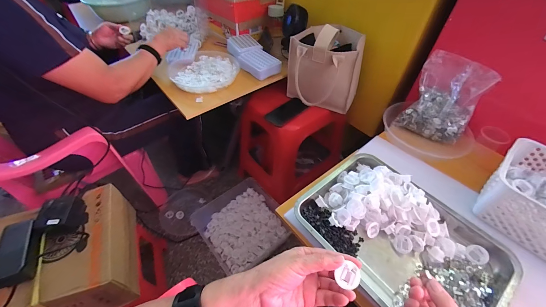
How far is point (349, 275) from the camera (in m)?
0.311
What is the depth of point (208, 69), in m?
0.880
